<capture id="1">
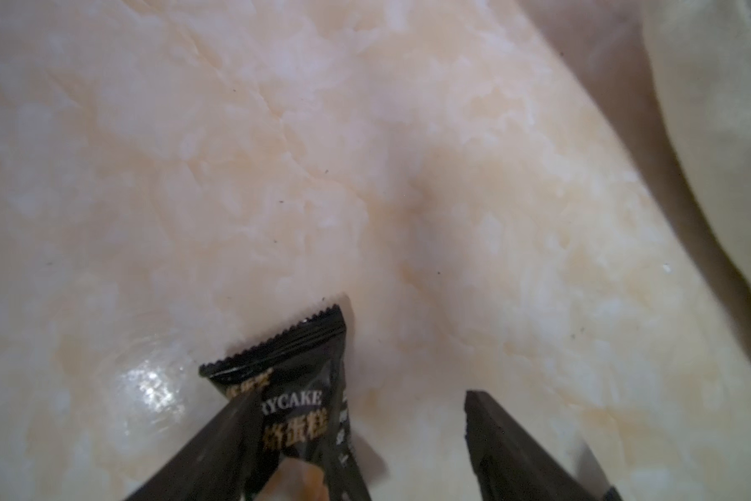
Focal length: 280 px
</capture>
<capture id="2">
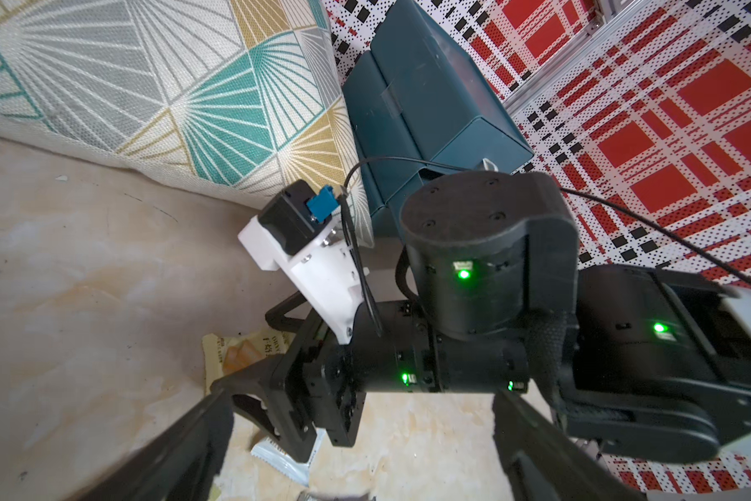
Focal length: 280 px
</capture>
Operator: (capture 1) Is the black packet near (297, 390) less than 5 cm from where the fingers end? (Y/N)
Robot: Y
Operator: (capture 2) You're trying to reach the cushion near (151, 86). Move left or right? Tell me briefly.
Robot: The lateral correction needed for the cushion near (151, 86) is to the left.
